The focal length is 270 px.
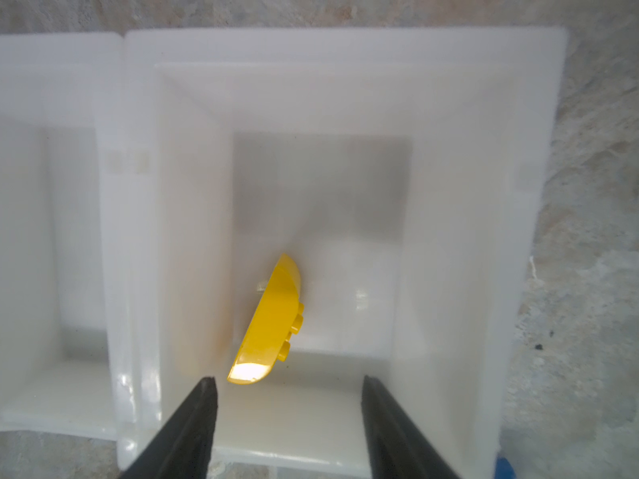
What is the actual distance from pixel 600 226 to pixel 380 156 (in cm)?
12.3

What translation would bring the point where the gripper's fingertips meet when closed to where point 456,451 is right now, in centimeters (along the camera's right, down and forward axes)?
(5.3, 1.5, -0.1)

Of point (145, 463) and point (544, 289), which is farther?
point (544, 289)

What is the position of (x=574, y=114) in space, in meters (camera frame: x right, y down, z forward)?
(0.129, -0.060, 0.151)

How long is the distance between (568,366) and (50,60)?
27.5 cm

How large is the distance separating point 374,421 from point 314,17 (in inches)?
6.95

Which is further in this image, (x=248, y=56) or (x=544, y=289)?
(x=544, y=289)

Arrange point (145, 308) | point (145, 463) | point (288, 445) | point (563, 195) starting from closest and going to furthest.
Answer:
1. point (145, 463)
2. point (145, 308)
3. point (288, 445)
4. point (563, 195)

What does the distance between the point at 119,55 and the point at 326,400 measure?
0.179 meters

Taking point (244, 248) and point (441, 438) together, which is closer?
point (441, 438)

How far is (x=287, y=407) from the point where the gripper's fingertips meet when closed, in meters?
0.073

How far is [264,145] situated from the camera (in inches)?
5.89

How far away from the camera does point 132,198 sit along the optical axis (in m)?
0.082

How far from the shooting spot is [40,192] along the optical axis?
0.492 feet

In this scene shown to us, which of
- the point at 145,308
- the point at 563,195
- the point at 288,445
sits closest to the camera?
the point at 145,308

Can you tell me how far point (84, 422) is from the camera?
0.436 ft

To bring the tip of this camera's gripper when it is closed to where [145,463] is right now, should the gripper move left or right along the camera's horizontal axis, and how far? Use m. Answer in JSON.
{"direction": "left", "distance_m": 0.031}

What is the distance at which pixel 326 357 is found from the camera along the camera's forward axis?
6.62 inches

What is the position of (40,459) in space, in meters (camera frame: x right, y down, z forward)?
(-0.217, 0.160, 0.188)

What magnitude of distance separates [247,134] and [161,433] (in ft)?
0.431

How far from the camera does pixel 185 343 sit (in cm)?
10.4

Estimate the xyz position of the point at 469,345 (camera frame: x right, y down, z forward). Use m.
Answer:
(0.046, 0.031, 0.088)

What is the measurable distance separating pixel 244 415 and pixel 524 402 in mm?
167

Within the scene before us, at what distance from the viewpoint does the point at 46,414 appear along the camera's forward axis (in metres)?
0.133

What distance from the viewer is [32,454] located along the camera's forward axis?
0.188 metres

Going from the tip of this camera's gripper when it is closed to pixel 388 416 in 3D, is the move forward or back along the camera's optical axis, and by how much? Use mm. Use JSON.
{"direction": "back", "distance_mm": 20}

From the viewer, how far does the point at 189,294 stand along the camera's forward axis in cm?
10.5
